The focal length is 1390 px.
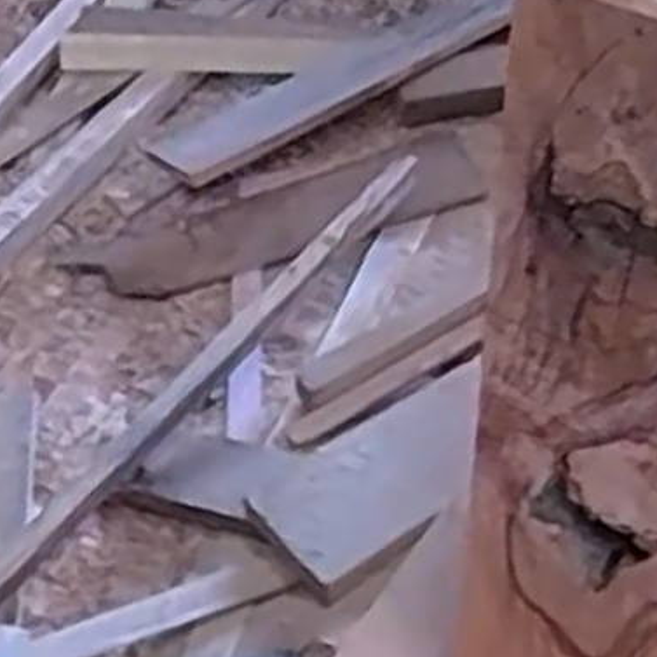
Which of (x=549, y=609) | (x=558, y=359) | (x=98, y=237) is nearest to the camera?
(x=558, y=359)

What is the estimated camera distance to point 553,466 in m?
0.391

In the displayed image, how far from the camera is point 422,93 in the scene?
1.674 m

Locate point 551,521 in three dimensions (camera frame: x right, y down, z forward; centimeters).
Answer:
(6.8, 5.9, 42.3)

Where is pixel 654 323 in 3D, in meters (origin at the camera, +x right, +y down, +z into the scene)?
(0.078, -0.001, 0.326)

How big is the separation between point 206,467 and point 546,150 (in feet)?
3.599

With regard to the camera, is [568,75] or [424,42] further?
[424,42]

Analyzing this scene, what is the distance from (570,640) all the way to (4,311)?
1.199 m

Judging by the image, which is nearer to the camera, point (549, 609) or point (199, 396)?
point (549, 609)

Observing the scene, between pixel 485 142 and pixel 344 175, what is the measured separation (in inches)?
6.96

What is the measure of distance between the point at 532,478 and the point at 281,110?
1.323m

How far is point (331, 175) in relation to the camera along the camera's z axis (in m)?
1.653

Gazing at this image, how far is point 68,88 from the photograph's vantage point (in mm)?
1688

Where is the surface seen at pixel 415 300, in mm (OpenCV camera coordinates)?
(99, -32, 1583)

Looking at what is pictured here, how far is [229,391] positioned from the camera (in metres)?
1.479

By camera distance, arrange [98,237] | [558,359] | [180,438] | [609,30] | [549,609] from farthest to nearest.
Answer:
1. [98,237]
2. [180,438]
3. [549,609]
4. [558,359]
5. [609,30]

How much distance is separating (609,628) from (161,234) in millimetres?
1239

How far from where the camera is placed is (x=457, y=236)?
1.600 m

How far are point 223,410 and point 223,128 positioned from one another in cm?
40.9

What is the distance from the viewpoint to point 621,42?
0.889 ft

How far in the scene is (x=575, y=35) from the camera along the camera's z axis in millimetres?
276

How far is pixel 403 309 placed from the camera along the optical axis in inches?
62.34

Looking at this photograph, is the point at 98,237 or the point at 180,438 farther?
the point at 98,237
